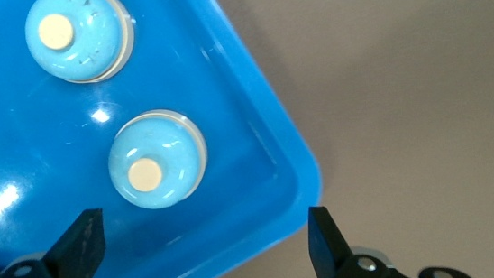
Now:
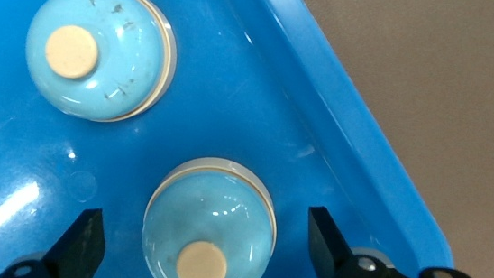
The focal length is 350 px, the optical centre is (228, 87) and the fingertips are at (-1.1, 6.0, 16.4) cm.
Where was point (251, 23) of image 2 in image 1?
[185, 12]
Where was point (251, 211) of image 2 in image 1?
[183, 143]
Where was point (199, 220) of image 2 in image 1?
[146, 146]
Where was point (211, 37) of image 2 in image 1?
[158, 22]
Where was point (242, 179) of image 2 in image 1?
[179, 122]
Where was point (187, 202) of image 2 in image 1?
[138, 135]
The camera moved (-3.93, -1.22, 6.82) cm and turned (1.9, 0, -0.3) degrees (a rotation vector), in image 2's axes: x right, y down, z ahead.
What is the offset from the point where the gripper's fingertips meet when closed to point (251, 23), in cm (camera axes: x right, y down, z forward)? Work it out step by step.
Match in image 1: (185, 12)
Lens distortion: small
With the camera's turn undone = (185, 12) rotated by (-1.9, 0, 0.3) degrees = (186, 24)
Parallax in x = 186 - 251 = -65 px
Pixels from centre = 186 - 228 = -42 px
Depth = (focal length * move right - pixels from centre * move ahead) / parallax = (350 * (-3.93) - (-42) * 6.82) / (-65) = (-1375.5 - (-286.44)) / (-65) = -1089.06 / (-65) = 16.8 cm
Right of the camera = (x - centre x) * depth / focal length = (251 - 228) * 16.8 / 350 = 1.1 cm
Down from the camera = (y - centre y) * depth / focal length = (23 - 87) * 16.8 / 350 = -3.1 cm
From the fingertips = (right, down, depth) - fingertips = (1.1, -3.1, 16.8) - (-1.1, 6.0, 16.4) = (2.2, -9.1, 0.4) cm
Would the fingertips close on that exact spot? no
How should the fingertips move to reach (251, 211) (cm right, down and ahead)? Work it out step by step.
Match in image 1: (183, 143)
Lens distortion: small
With the camera's turn undone = (183, 143) rotated by (-1.9, 0, 0.3) degrees = (182, 155)
Parallax in x = 182 - 251 = -69 px
Pixels from centre = 182 - 228 = -46 px
Depth = (focal length * move right - pixels from centre * move ahead) / parallax = (350 * (-3.93) - (-46) * 6.82) / (-69) = (-1375.5 - (-313.72)) / (-69) = -1061.78 / (-69) = 15.4 cm
Right of the camera = (x - centre x) * depth / focal length = (251 - 228) * 15.4 / 350 = 1.0 cm
Down from the camera = (y - centre y) * depth / focal length = (211 - 87) * 15.4 / 350 = 5.5 cm
From the fingertips = (right, down, depth) - fingertips = (1.0, 5.5, 15.4) - (-1.1, 6.0, 16.4) = (2.1, -0.5, -1.0) cm
Would the fingertips close on that exact spot? maybe
